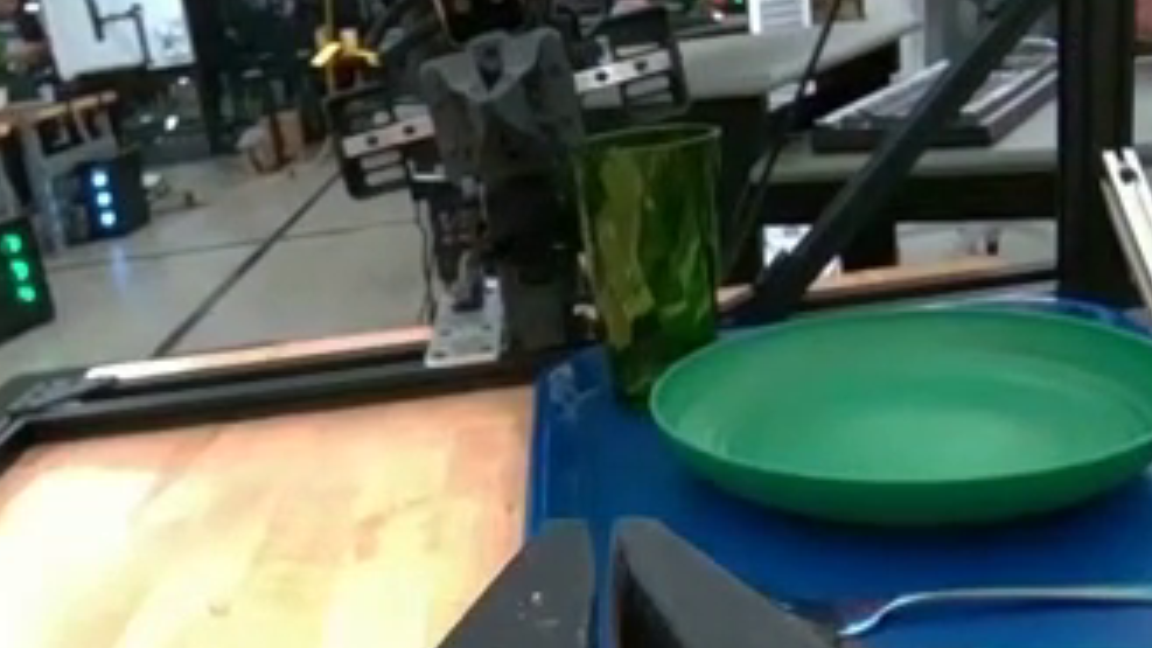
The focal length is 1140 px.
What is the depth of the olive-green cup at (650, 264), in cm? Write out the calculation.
Actual span ≈ 7.4 cm
Edge pixels: (590, 264), (716, 264)
Span in the image = 716 - 590 = 126 px
Depth = focal length × actual span / span in the image = 1140 × 7.4 / 126 = 67.0 cm
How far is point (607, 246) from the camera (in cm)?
65.6
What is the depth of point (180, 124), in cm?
568.2
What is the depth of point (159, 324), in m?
4.11
